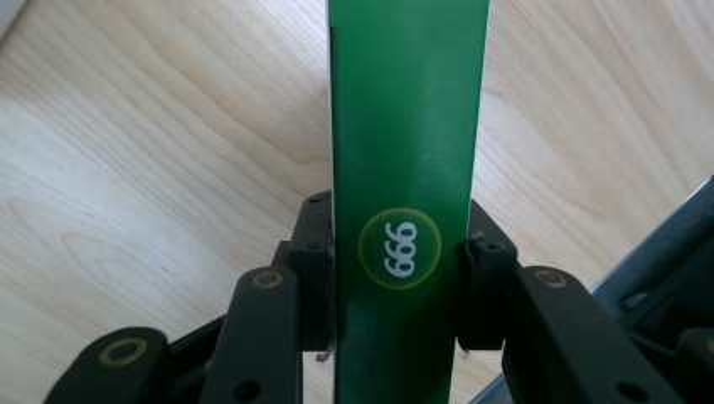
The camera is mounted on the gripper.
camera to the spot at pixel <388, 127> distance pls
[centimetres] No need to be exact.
7 centimetres
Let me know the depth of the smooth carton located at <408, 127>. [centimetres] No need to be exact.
7 centimetres
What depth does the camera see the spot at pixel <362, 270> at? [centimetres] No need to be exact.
8 centimetres
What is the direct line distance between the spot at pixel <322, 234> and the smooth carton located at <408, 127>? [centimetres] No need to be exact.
3 centimetres
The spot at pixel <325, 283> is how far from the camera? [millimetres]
78 millimetres
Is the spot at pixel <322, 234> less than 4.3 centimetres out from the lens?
No
